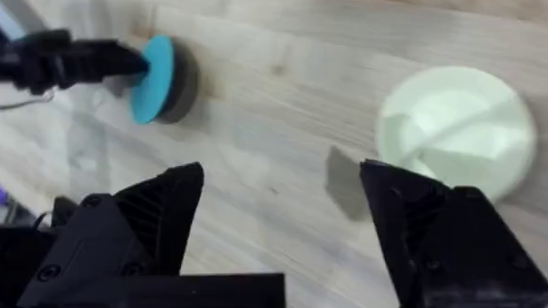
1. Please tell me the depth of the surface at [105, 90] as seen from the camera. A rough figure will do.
The surface at [105, 90] is at a depth of 509 millimetres.
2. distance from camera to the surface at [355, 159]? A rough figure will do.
The camera depth at the surface at [355, 159] is 330 millimetres.
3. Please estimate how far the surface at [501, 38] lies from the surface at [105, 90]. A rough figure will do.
Between the surface at [501, 38] and the surface at [105, 90], the distance is 491 millimetres.
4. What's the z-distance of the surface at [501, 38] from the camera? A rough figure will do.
In this image, the depth of the surface at [501, 38] is roughly 265 millimetres.
